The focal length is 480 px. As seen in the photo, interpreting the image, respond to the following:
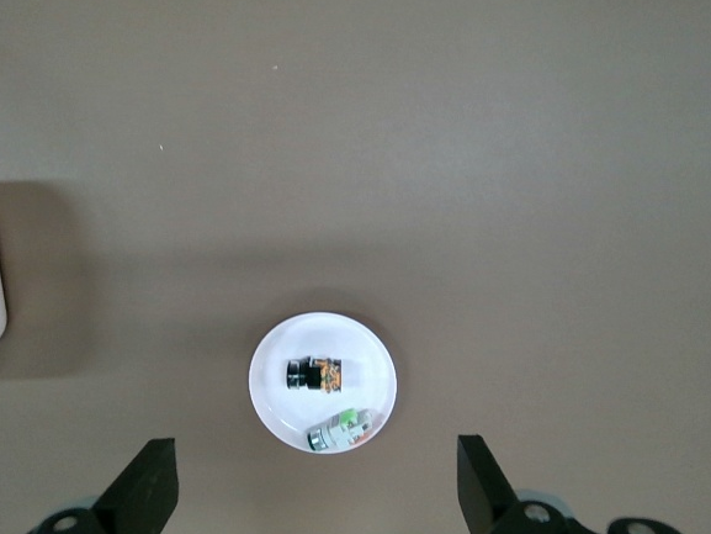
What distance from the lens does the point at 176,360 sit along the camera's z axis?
61.2cm

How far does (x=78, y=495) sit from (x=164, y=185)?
44.8 centimetres

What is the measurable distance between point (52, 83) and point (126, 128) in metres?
0.10

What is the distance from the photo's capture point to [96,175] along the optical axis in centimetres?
58.1

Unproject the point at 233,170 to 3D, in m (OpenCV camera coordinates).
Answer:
(-0.147, -0.116, 0.573)

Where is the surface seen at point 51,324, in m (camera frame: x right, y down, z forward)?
(-0.398, 0.076, 0.612)

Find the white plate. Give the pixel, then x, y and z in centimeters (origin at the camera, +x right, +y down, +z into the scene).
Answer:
(272, 401), at (-10.7, 17.3, 61.1)

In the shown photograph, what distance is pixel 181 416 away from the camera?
2.044 feet

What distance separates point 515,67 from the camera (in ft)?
1.77

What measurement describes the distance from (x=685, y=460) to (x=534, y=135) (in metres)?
0.45

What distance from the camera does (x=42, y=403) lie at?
629 millimetres

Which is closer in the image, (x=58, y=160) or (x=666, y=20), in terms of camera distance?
(x=666, y=20)

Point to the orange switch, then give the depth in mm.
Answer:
(317, 374), 574 mm

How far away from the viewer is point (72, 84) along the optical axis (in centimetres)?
56.6

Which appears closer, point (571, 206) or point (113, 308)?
point (571, 206)

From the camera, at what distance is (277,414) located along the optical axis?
2.010ft

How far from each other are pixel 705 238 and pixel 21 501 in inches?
37.52

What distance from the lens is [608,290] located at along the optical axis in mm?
573

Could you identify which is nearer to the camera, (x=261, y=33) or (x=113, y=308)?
(x=261, y=33)
